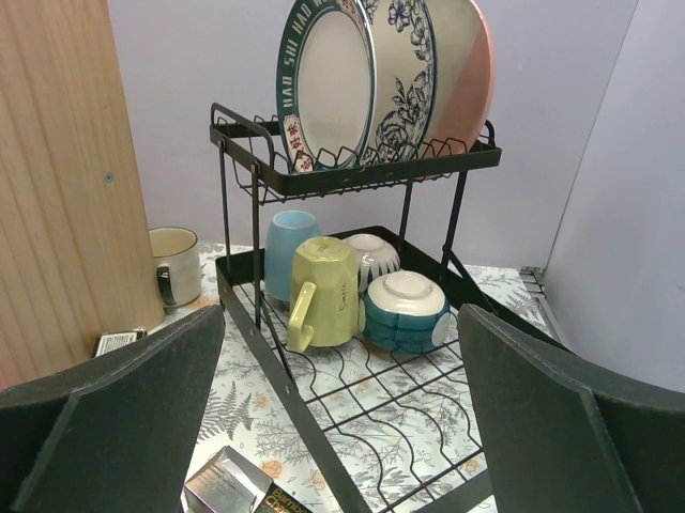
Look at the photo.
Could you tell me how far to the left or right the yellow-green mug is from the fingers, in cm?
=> 1.9 cm left.
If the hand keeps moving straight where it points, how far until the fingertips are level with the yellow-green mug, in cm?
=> 18.0 cm.
